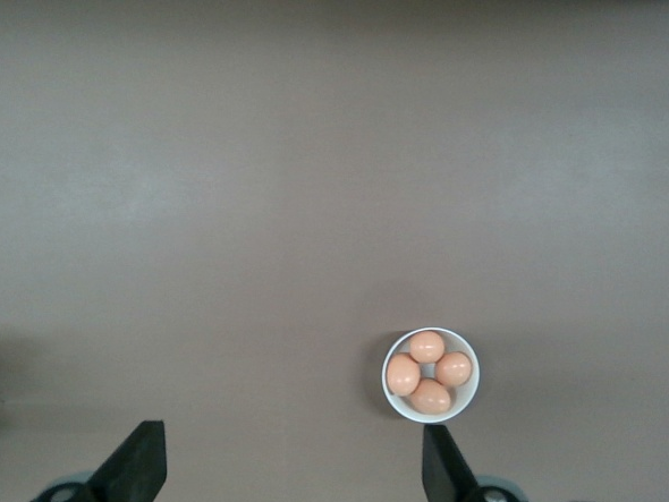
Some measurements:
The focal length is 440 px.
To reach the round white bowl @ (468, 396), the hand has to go right.
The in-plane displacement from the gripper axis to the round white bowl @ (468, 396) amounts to 0.189m to the right and 0.134m down.
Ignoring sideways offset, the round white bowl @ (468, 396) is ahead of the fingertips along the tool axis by 0.360m.
